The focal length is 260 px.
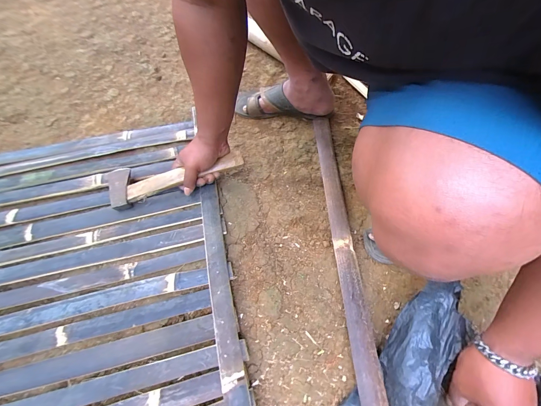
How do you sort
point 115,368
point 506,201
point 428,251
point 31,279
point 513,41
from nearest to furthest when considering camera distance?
point 513,41, point 506,201, point 428,251, point 115,368, point 31,279

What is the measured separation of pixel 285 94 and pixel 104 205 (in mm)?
473

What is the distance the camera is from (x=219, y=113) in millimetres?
446

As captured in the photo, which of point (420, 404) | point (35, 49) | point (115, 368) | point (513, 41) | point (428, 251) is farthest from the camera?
point (35, 49)

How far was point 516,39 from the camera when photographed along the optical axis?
12.7 cm

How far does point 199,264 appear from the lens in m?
0.473

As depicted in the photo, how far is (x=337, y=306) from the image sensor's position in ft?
1.457

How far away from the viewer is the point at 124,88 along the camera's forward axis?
0.763m

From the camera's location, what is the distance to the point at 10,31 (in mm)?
916

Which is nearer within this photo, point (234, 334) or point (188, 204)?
point (234, 334)

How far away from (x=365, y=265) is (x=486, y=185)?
0.364 metres

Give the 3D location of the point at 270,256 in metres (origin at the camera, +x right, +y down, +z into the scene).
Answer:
(0.001, 0.100, 0.498)

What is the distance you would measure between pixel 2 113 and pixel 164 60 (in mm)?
439

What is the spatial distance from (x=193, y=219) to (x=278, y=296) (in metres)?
0.219

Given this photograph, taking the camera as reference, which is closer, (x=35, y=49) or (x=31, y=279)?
(x=31, y=279)

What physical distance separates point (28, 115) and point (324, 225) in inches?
31.76

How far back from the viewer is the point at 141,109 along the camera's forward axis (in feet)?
2.345

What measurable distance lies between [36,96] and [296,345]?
90.7 centimetres

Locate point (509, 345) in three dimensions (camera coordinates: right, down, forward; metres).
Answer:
(0.271, 0.161, 0.291)

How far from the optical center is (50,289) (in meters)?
0.455

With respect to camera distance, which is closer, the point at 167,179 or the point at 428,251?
the point at 428,251

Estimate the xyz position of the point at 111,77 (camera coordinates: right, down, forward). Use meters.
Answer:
(-0.470, -0.372, 0.789)

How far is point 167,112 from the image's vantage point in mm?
705
